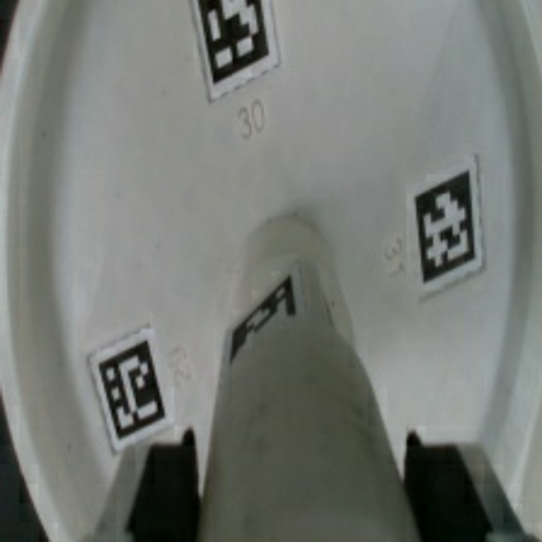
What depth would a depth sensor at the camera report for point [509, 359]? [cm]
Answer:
15.0cm.
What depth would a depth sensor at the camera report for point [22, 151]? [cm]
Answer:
12.5cm.
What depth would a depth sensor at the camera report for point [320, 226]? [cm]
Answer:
14.0cm.
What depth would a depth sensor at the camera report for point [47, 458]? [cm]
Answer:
14.1cm.
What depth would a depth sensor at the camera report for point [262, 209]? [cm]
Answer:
13.9cm.
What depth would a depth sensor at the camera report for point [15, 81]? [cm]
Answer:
11.8cm.
